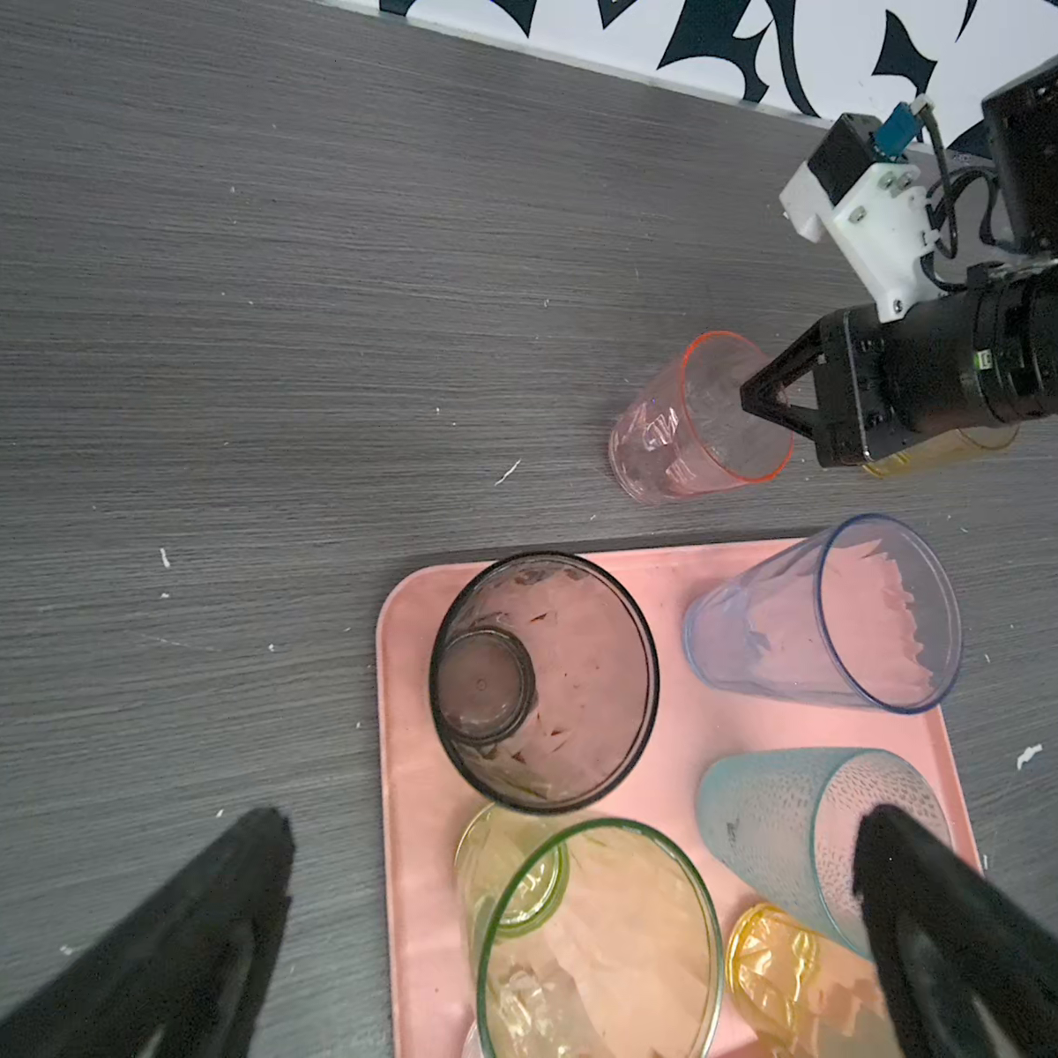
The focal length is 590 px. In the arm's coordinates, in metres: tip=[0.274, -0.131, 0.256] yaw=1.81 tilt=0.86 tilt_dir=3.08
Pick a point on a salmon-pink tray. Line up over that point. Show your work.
Salmon-pink tray: at (709, 725)
Spot straight below the gripper: (414, 768)
Gap right in the picture ≈ 0.180 m
Gap up in the picture ≈ 0.019 m
Picture right, in the arm's axes = (cos(yaw), sin(yaw)) = (cos(1.81), sin(1.81)) = (-0.237, 0.972)
Picture up, in the arm's axes = (-sin(yaw), cos(yaw)) = (-0.972, -0.237)
Move = gap right × picture right + gap up × picture up = 0.180 × (-0.237, 0.972) + 0.019 × (-0.972, -0.237) = (-0.061, 0.170) m
Goal = tip + move = (0.274, -0.131) + (-0.061, 0.170) = (0.213, 0.039) m
Distance to move = √((-0.061)² + 0.170²) = 0.181 m
Lined up before moving (within 0.02 m)? 0.181 ≥ 0.02, so no
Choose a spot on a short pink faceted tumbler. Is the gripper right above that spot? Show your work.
Short pink faceted tumbler: at (691, 446)
Spot straight below the gripper: (414, 768)
Gap right in the picture ≈ 0.128 m
Gap up in the picture ≈ 0.152 m
Picture right, in the arm's axes = (cos(yaw), sin(yaw)) = (cos(1.81), sin(1.81)) = (-0.237, 0.972)
Picture up, in the arm's axes = (-sin(yaw), cos(yaw)) = (-0.972, -0.237)
Move = gap right × picture right + gap up × picture up = 0.128 × (-0.237, 0.972) + 0.152 × (-0.972, -0.237) = (-0.178, 0.088) m
Goal = tip + move = (0.274, -0.131) + (-0.178, 0.088) = (0.096, -0.043) m
Distance to move = √((-0.178)² + 0.088²) = 0.199 m
Lined up (within 0.02 m)? 0.199 ≥ 0.02, so no
